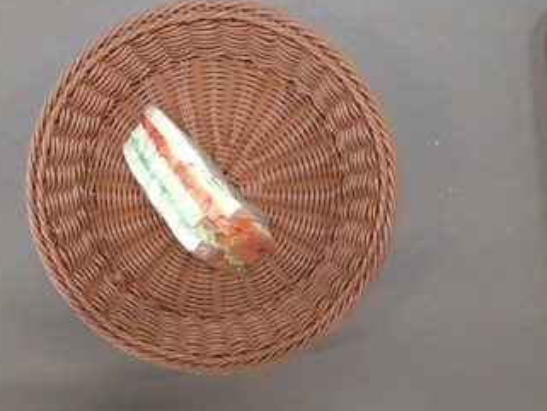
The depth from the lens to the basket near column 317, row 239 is 57.8 centimeters.
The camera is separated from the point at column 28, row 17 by 55.5 centimeters.
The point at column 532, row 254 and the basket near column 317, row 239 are 19.5 centimeters apart.
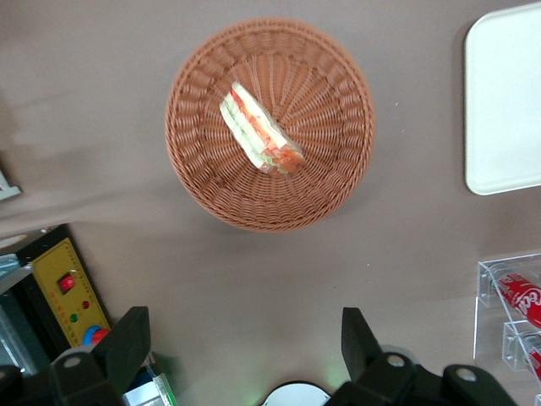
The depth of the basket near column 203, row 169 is 50.9 centimeters.
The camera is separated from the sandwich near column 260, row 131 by 40.8 centimeters.
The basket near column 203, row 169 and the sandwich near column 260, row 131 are 14.2 centimeters apart.
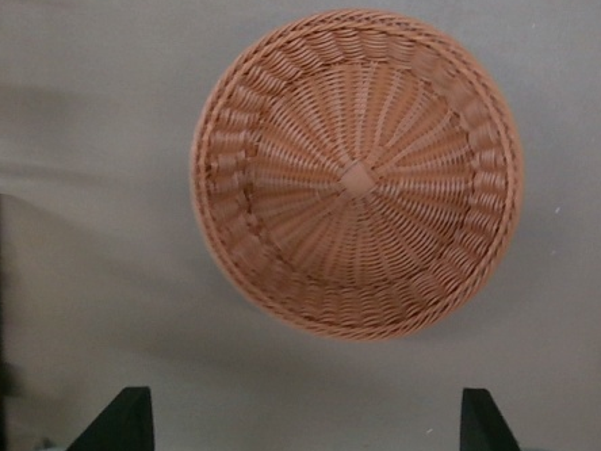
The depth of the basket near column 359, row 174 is 50.3 centimeters.
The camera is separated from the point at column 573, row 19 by 44.6 centimeters.
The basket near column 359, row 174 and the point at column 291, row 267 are 11.6 centimeters apart.
